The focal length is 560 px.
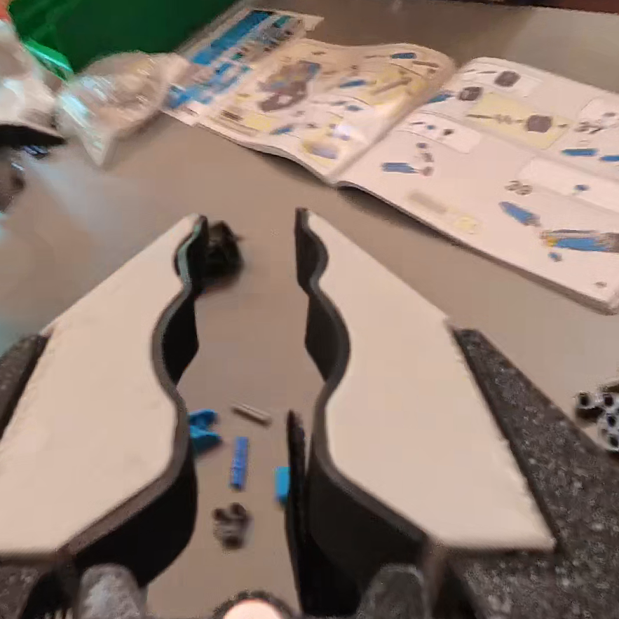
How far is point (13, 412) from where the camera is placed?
0.08 meters

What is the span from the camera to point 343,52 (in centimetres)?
46.2

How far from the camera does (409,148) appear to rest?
13.53 inches

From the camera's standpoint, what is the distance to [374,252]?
0.33m

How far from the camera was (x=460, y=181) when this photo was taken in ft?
1.06

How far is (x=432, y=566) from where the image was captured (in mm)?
66

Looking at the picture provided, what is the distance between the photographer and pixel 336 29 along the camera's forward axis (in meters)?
0.50
